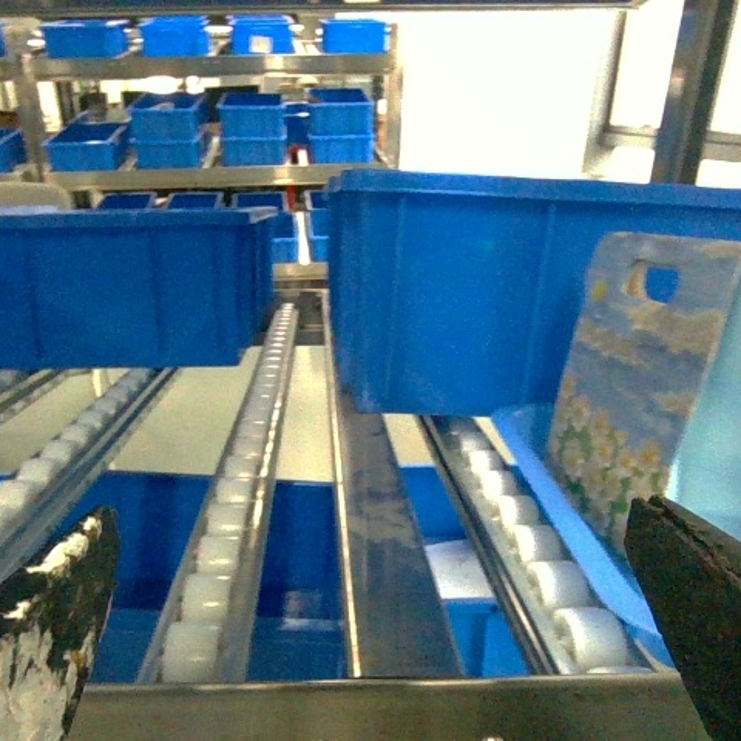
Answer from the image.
[request] Quick sanity check: is the flower gift bag closer than 10 cm to the end effector tips? Format: JSON
[reply] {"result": false}
